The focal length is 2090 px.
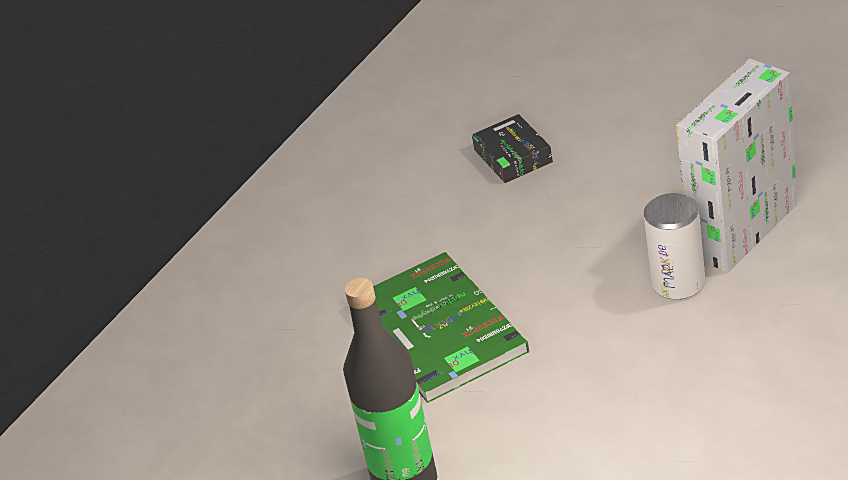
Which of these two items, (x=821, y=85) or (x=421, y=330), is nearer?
(x=421, y=330)

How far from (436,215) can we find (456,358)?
0.297 m

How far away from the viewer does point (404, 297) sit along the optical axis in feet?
8.575

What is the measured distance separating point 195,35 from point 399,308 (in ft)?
7.198

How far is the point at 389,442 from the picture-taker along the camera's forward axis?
7.573 ft

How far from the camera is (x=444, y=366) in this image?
250.8cm

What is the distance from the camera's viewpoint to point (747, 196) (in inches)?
100.37

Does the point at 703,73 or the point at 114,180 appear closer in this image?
the point at 703,73

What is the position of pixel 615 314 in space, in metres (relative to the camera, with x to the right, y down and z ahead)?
(0.235, 0.091, 2.557)

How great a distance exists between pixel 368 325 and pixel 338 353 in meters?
0.363

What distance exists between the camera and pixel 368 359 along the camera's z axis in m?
2.245

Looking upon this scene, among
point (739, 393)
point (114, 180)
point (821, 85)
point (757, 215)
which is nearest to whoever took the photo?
point (739, 393)

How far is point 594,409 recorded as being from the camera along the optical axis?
244.0 cm

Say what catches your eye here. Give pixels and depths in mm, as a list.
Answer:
- book (446,326): 2561 mm

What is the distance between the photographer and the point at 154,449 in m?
2.505

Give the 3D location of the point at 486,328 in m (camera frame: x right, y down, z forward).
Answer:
(0.076, 0.108, 2.547)

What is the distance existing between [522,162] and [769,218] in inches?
13.80

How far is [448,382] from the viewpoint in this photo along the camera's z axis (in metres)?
2.493
